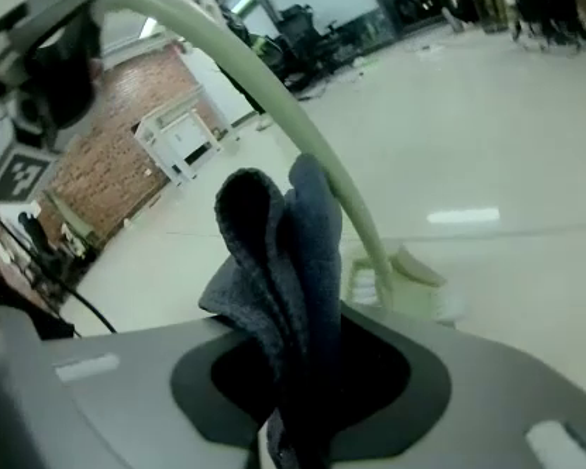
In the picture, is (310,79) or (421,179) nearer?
(421,179)

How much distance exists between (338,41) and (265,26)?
1762 mm

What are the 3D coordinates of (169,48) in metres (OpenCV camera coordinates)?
(-2.727, -3.686, 3.144)

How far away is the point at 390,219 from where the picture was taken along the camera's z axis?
34.0cm

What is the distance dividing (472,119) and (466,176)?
0.23m

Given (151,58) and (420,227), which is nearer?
(420,227)

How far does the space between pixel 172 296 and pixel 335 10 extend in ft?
12.28

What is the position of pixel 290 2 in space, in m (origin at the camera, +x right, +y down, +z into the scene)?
(-0.155, -3.448, 2.084)

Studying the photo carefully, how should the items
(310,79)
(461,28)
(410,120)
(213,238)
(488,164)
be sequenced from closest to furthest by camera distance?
(488,164)
(410,120)
(213,238)
(461,28)
(310,79)

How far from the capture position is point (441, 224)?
0.898 feet

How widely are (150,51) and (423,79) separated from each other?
16.490 ft

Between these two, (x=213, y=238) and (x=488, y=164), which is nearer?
(x=488, y=164)

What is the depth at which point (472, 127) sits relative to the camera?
1.121 feet

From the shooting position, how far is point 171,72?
3.29m

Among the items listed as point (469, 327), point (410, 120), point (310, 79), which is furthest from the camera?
point (310, 79)

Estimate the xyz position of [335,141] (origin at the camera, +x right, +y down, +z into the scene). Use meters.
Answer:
(0.149, -0.329, 0.695)

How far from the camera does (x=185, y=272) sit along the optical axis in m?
0.66

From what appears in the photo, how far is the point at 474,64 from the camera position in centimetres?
51.7

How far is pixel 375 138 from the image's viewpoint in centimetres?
55.3

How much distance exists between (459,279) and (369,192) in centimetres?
25.4

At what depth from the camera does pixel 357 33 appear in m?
2.16

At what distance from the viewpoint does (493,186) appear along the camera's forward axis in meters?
0.24

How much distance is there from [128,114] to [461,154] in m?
4.56
